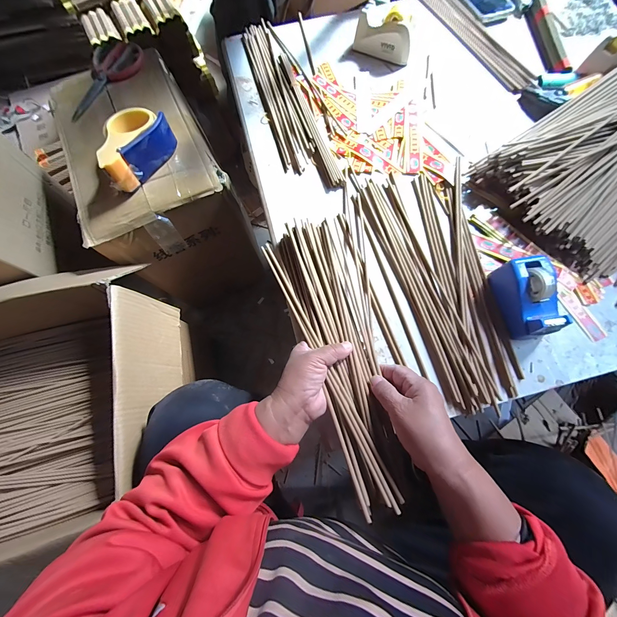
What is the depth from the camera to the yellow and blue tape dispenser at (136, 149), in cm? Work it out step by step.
Opposite edges: (101, 169), (163, 113)
Physical size across the line of sight: about 15.0 cm
Size in pixels = sqrt((163 - 101)^2 + (169 - 113)^2) = 84 px
Focal length: about 270 px
Distance = focal length * physical size / size in pixels = 270 * 15.0 / 84 = 48.2 cm
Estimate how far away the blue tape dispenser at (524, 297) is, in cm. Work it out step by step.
Opposite edges: (516, 258), (539, 336)
Physical size across the line of sight: about 10.5 cm
Size in pixels = sqrt((539 - 516)^2 + (336 - 258)^2) = 81 px
Distance = focal length * physical size / size in pixels = 270 * 10.5 / 81 = 35.0 cm
